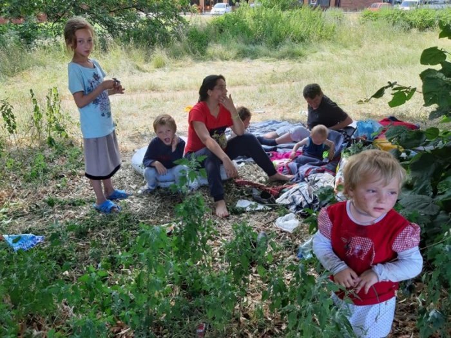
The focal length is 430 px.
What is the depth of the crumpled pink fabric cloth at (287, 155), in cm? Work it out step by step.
Endpoints: (269, 156), (301, 152)
Real size ≈ 39.0 cm
Size in the image = √((301 − 269)² + (156 − 152)²) = 32 px
Depth = focal length × real size ÷ size in the image = 430 × 39.0 ÷ 32 = 524.1 cm
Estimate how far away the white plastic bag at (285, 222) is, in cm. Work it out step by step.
Endpoints: (280, 229), (294, 214)
Real size ≈ 17.2 cm
Size in the image = √((294 − 280)² + (229 − 214)²) = 21 px
Depth = focal length × real size ÷ size in the image = 430 × 17.2 ÷ 21 = 352.2 cm
